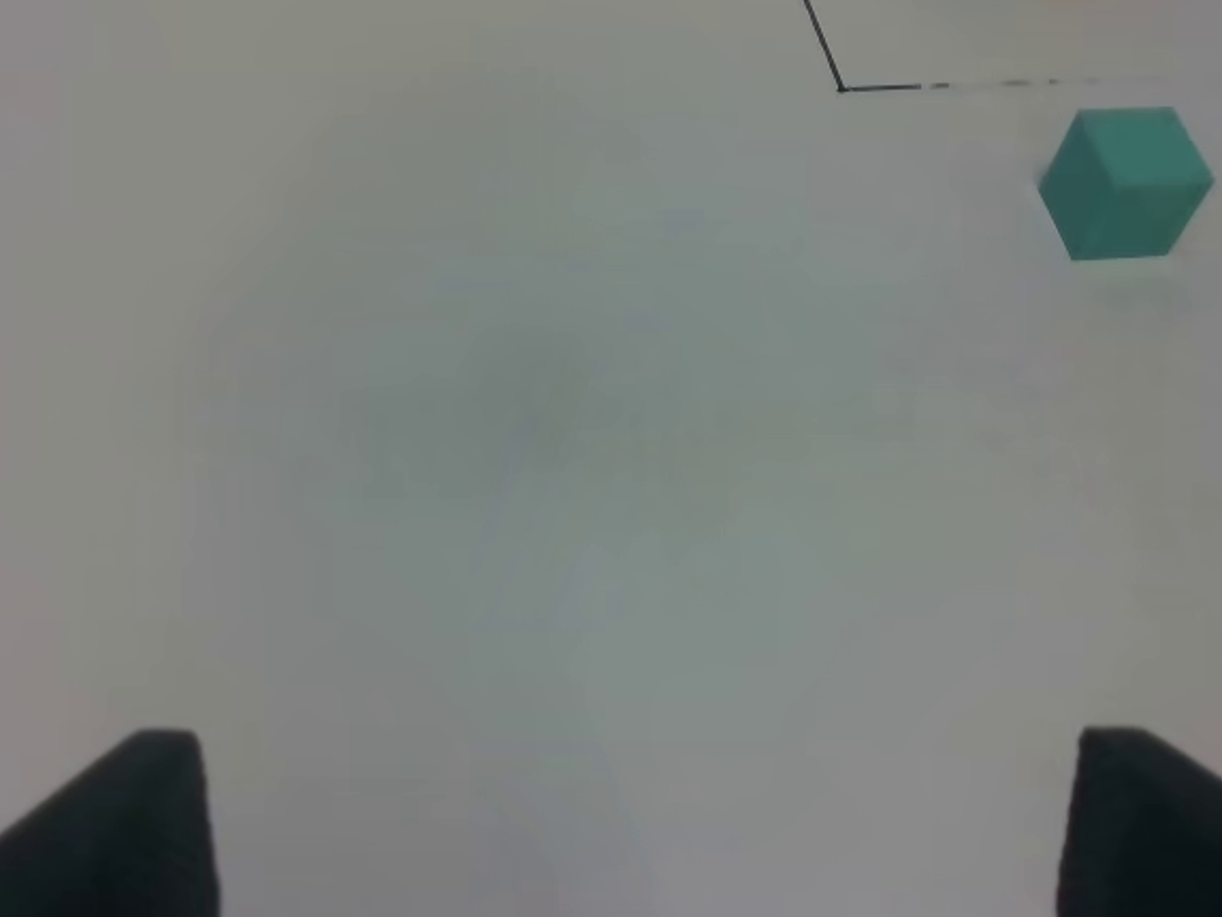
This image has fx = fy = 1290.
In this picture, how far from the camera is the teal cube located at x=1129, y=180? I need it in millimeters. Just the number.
468

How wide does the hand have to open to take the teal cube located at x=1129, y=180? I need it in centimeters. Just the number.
6.1

